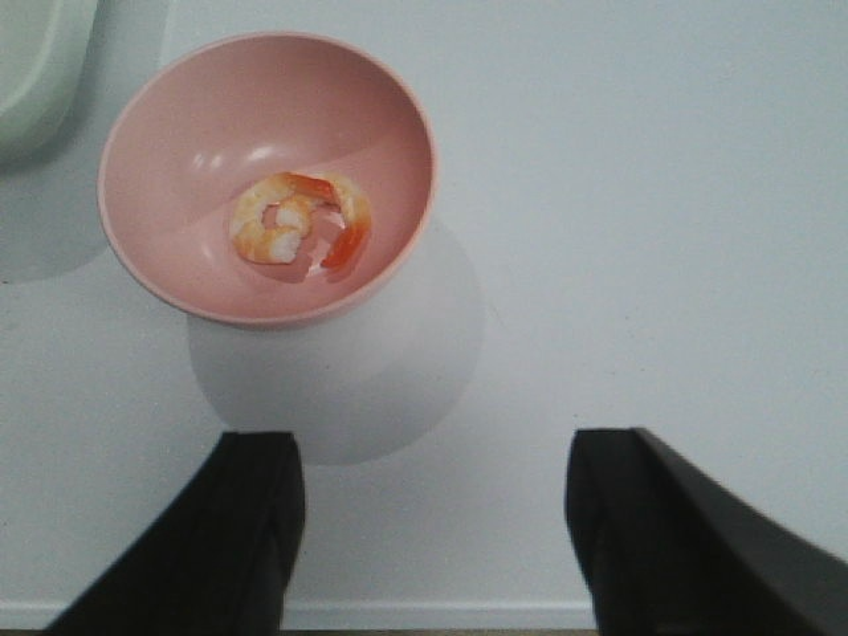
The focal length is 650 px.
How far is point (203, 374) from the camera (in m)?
0.297
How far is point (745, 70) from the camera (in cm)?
36.2
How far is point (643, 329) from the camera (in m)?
0.308
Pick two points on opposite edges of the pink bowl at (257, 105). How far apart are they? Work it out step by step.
True span ≈ 13.2 cm
Edge pixels: (100, 178), (433, 178)
Span in pixels = 433 - 100 = 333 px
